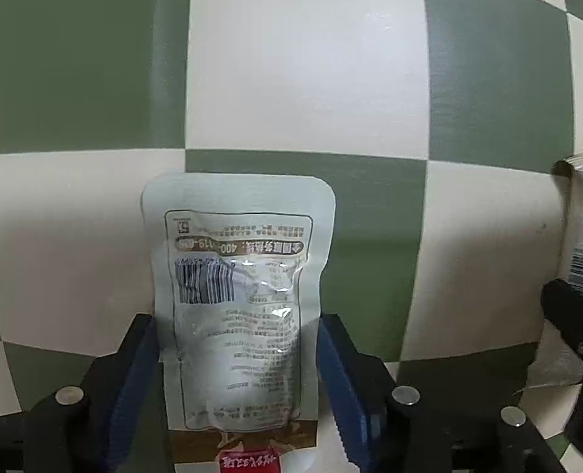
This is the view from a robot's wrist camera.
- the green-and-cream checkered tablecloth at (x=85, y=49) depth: 101 millimeters
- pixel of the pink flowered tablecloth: Not in the image
